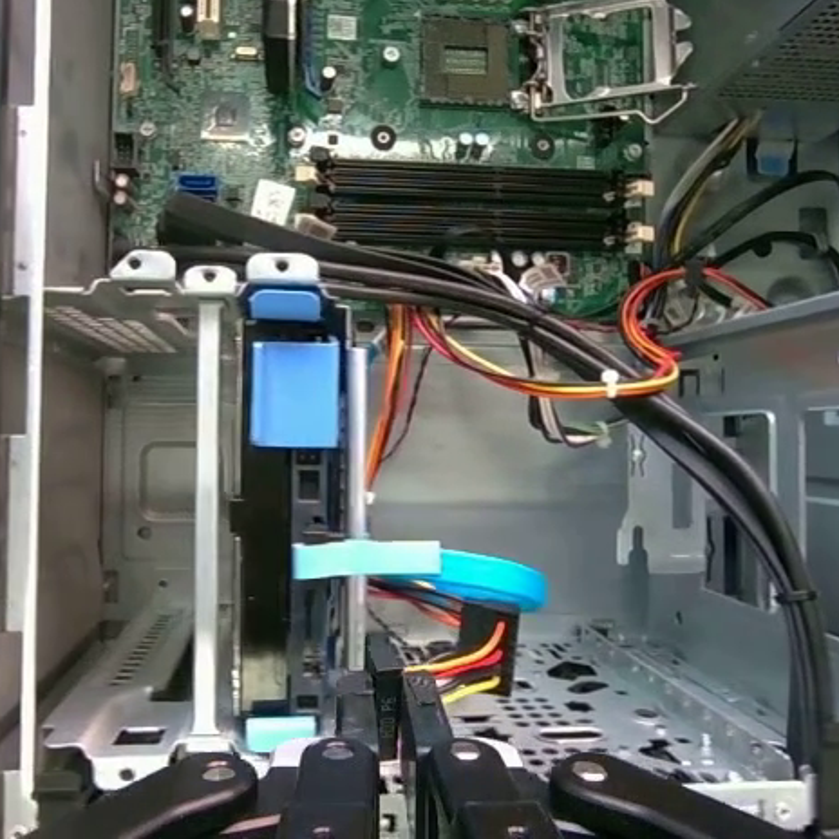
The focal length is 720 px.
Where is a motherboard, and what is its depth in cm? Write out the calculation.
Pixel: (339, 105)
Edges: (115, 136), (645, 145)
Span in the image = sqrt((645 - 115)^2 + (145 - 136)^2) = 530 px
Actual span: about 24.3 cm
Depth = focal length * actual span / span in the image = 720 * 24.3 / 530 = 33.0 cm
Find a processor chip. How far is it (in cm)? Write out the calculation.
Pixel: (463, 51)
Edges: (421, 59), (508, 62)
Span in the image = sqrt((508 - 421)^2 + (62 - 59)^2) = 87 px
Actual span: about 4.1 cm
Depth = focal length * actual span / span in the image = 720 * 4.1 / 87 = 33.9 cm
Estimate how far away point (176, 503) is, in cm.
32.7
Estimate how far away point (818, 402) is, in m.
0.227
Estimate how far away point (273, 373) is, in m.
0.179
